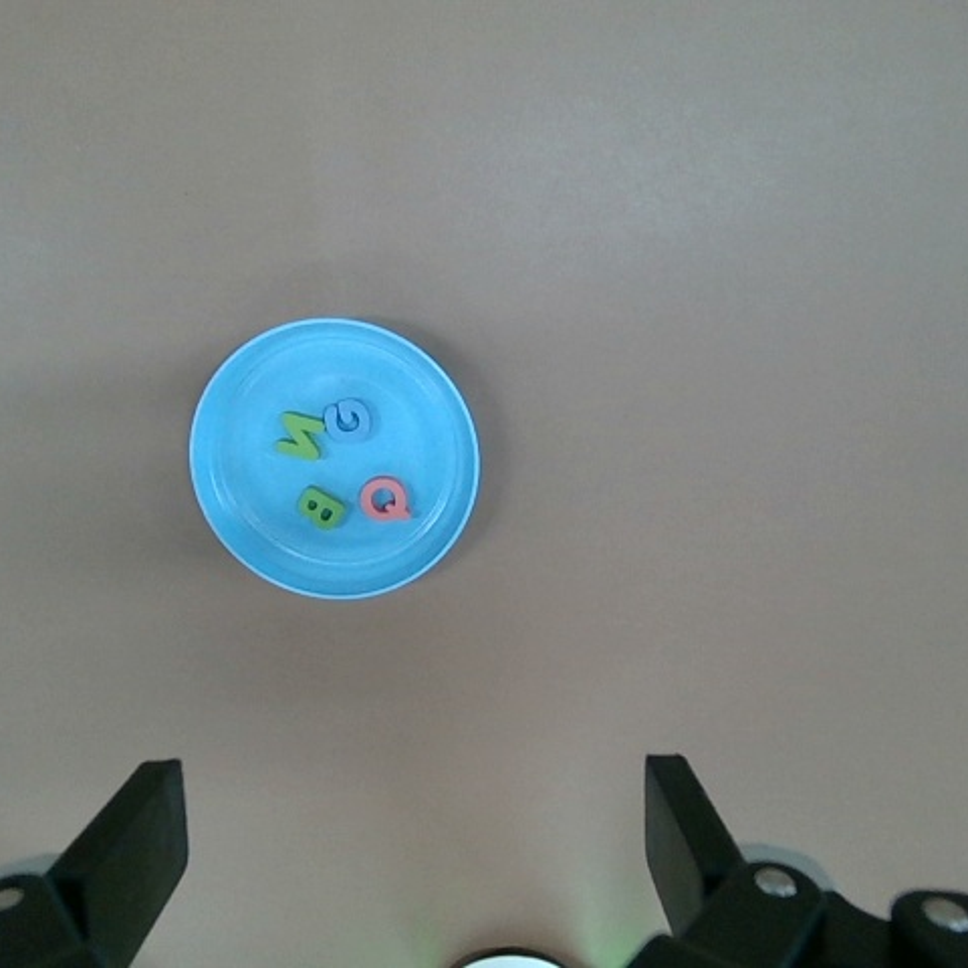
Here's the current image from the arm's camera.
[INFO] the plate located at 224,507 along-axis offset from the fingertips (mm): 392
[INFO] the plate located at 224,507 lateral side relative to the gripper: left
